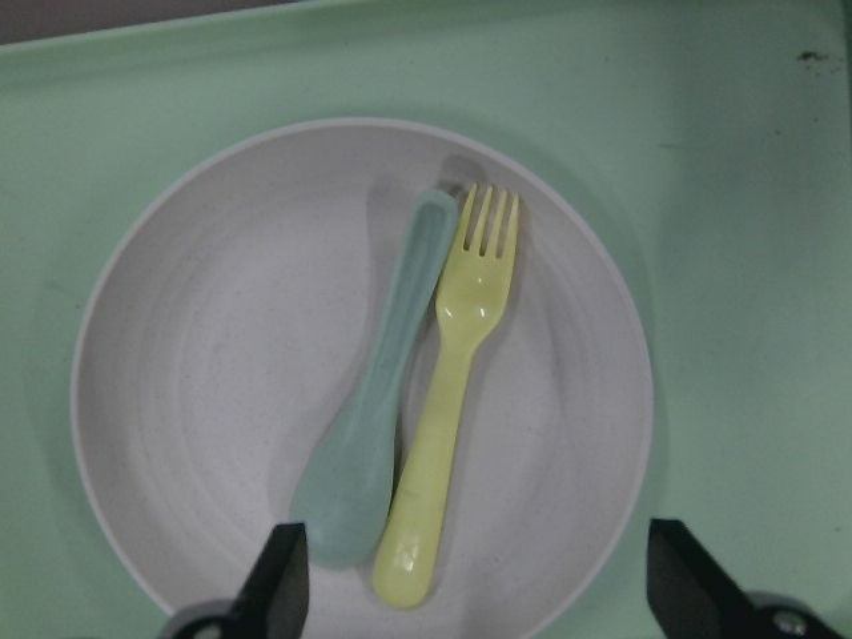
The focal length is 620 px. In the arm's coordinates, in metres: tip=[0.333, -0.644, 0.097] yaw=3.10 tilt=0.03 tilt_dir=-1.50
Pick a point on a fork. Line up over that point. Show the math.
Fork: at (474, 282)
Going straight down, the gripper lands at: (462, 461)
Gap right in the image ≈ 0.005 m
Gap up in the image ≈ 0.068 m
Image right, in the arm's axes = (cos(yaw), sin(yaw)) = (cos(3.10), sin(3.10)) = (-0.999, 0.042)
Image up, in the arm's axes = (-sin(yaw), cos(yaw)) = (-0.042, -0.999)
Move = gap right * image right + gap up * image up = 0.005 * (-0.999, 0.042) + 0.068 * (-0.042, -0.999) = (-0.008, -0.068) m
Target = tip + move = (0.333, -0.644) + (-0.008, -0.068) = (0.325, -0.712) m
Distance to move = sqrt((-0.008)^2 + (-0.068)^2) = 0.068 m
Lined up before moving (within 0.02 m)? 0.068 >= 0.02, so no
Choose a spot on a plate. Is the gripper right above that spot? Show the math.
Plate: at (232, 316)
Going straight down, the gripper lands at: (462, 461)
Gap right in the image ≈ -0.084 m
Gap up in the image ≈ 0.057 m
Image right, in the arm's axes = (cos(yaw), sin(yaw)) = (cos(3.10), sin(3.10)) = (-0.999, 0.042)
Image up, in the arm's axes = (-sin(yaw), cos(yaw)) = (-0.042, -0.999)
Move = gap right * image right + gap up * image up = -0.084 * (-0.999, 0.042) + 0.057 * (-0.042, -0.999) = (0.082, -0.060) m
Target = tip + move = (0.333, -0.644) + (0.082, -0.060) = (0.415, -0.704) m
Distance to move = sqrt(0.082^2 + (-0.060)^2) = 0.102 m
Lined up (within 0.02 m)? 0.102 >= 0.02, so no
